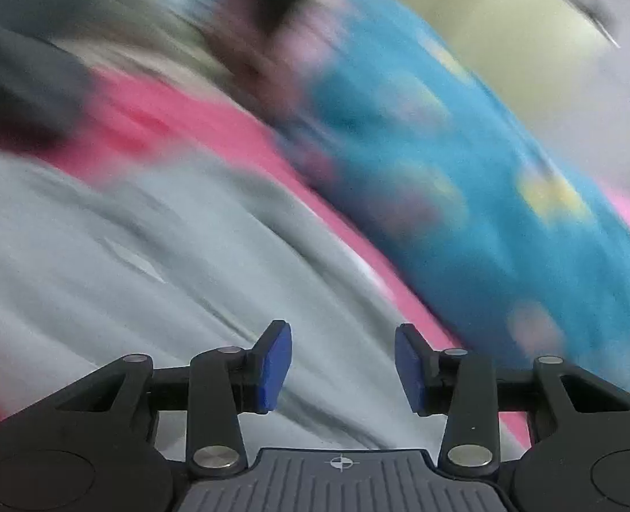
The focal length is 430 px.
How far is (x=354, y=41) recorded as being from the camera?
28.75 inches

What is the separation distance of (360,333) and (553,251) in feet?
0.981

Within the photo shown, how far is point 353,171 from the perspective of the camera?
1.959 ft

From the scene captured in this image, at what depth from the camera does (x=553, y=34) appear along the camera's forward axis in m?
1.726

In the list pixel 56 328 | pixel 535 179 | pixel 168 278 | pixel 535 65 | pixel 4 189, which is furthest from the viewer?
pixel 535 65

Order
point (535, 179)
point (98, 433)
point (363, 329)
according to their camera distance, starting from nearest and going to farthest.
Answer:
point (98, 433), point (363, 329), point (535, 179)

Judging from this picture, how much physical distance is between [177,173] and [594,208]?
550mm

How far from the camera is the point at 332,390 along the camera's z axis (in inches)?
10.79

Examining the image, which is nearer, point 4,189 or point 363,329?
point 4,189

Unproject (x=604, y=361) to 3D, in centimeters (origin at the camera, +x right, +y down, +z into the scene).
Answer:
(35.7, 13.8, 43.4)

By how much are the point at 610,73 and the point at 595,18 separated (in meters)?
0.510

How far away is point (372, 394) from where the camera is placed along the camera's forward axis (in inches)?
11.92

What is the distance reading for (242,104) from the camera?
2.390 ft

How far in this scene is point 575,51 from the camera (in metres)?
1.723

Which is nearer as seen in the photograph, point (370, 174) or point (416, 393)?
point (416, 393)

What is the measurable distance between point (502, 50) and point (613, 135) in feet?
3.140

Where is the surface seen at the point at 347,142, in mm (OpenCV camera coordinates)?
(47, -168, 615)

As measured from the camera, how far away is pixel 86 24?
1.108 feet

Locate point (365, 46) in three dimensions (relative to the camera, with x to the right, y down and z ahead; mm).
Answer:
(89, -389, 723)

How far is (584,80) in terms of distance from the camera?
204.5cm

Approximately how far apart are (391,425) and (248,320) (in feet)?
0.404

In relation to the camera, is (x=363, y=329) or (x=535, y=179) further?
(x=535, y=179)
